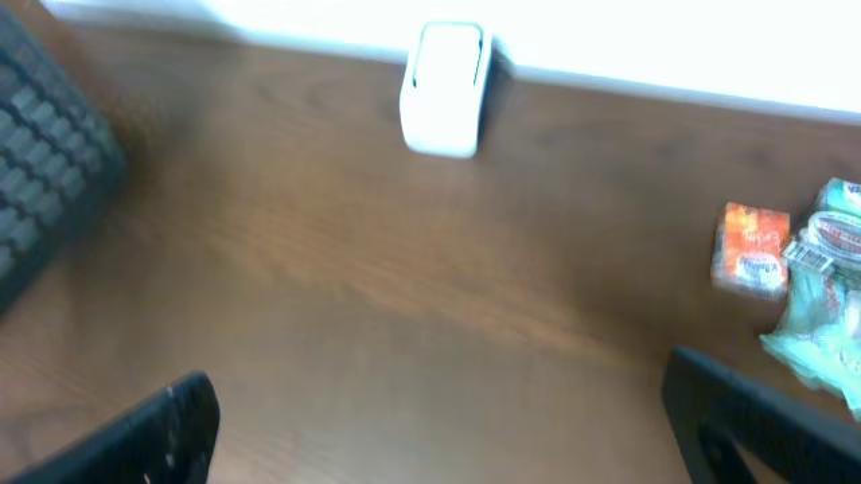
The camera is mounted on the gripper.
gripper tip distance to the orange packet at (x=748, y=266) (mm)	413
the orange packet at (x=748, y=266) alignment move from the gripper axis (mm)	right: 288, down: 112
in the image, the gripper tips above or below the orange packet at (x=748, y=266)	below
